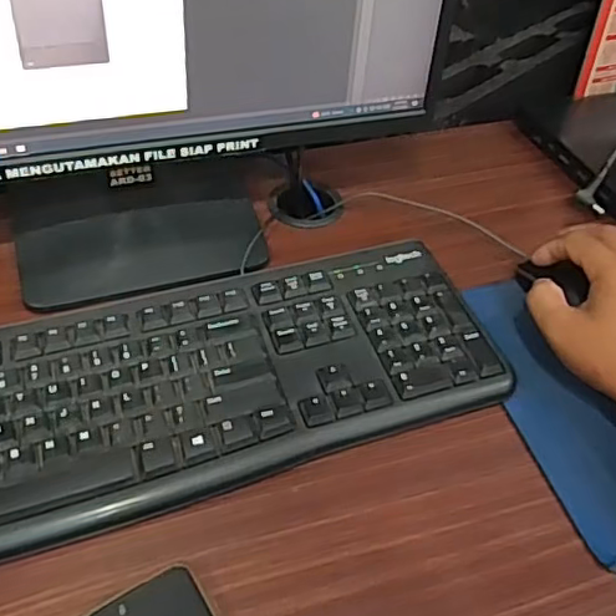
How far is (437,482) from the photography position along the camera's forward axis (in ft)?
1.431

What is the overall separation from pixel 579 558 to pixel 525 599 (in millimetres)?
44

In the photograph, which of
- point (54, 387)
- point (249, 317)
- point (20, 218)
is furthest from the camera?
point (20, 218)

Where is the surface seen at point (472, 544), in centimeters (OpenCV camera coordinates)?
(9.1, 12.8, 41.4)

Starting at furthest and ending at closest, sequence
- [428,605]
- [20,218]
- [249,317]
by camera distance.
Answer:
[20,218] → [249,317] → [428,605]

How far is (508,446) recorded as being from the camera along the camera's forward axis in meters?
0.456

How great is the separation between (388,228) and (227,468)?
0.271 m

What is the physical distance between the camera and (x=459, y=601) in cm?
39.2

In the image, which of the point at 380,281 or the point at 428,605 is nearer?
the point at 428,605

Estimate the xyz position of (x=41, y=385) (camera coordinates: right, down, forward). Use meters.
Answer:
(-0.166, 0.045, 0.442)

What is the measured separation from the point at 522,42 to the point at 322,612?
57.6cm

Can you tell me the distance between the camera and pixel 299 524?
413 millimetres

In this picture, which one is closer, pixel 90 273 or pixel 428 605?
pixel 428 605

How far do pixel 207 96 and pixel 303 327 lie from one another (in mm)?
180

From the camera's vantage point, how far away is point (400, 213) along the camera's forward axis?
612mm

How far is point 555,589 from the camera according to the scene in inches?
15.78

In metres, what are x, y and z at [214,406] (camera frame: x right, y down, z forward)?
(-0.058, 0.057, 0.440)

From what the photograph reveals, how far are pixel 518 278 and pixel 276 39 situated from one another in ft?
0.858

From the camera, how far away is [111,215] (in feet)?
1.830

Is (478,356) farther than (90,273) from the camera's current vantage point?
No

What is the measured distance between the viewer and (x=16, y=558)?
0.391 meters

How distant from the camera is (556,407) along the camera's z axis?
47.6 centimetres

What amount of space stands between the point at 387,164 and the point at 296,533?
1.263ft
